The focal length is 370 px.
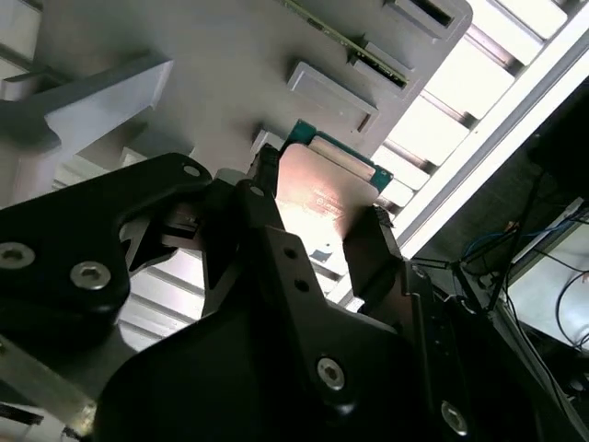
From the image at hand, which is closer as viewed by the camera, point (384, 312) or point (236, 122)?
point (384, 312)

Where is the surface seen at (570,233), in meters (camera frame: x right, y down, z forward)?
(0.842, 0.043, 1.096)

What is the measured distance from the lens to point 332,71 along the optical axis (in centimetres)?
22.3

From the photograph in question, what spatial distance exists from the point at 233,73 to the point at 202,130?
44mm

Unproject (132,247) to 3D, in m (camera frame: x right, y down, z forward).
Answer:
(-0.041, 0.007, 0.093)

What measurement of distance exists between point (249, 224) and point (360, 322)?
36 mm

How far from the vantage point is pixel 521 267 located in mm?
1178

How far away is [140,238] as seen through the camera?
0.314 ft

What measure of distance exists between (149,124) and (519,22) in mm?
238

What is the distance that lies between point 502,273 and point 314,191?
3.516ft

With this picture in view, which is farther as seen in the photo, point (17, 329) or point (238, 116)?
point (238, 116)

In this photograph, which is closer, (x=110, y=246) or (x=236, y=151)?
(x=110, y=246)

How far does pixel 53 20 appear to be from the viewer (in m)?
0.21

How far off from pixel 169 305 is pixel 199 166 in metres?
0.26

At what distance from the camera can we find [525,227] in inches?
45.69

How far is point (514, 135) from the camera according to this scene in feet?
0.81

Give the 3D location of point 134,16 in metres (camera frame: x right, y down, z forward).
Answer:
(-0.093, -0.119, 0.211)

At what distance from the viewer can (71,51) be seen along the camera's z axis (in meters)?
0.22

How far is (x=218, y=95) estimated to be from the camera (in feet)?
0.76

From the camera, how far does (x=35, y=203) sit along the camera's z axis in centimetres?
7.2

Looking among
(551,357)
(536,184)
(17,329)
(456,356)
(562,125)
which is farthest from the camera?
(551,357)

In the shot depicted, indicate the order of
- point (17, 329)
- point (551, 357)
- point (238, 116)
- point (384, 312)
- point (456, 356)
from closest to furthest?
point (17, 329) → point (456, 356) → point (384, 312) → point (238, 116) → point (551, 357)

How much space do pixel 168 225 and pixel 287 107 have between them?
0.15 m
